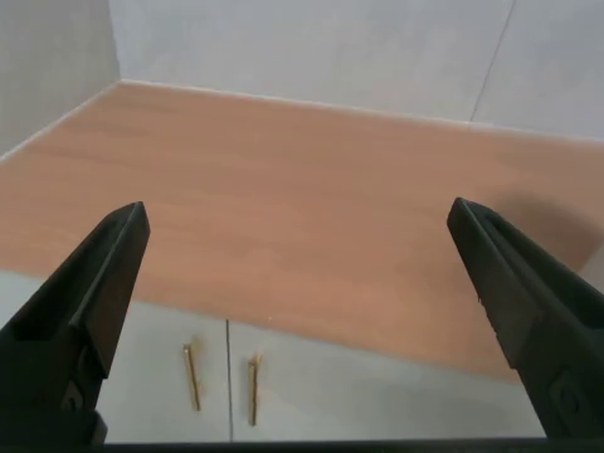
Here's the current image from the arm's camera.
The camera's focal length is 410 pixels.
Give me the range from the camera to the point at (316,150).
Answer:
I'd estimate 75.5 centimeters.
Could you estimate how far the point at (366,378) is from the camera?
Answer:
Roughly 44.9 centimeters.
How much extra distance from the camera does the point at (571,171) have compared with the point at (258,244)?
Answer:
23.9 centimeters behind.
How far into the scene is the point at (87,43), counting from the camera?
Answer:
Around 76.8 centimeters.
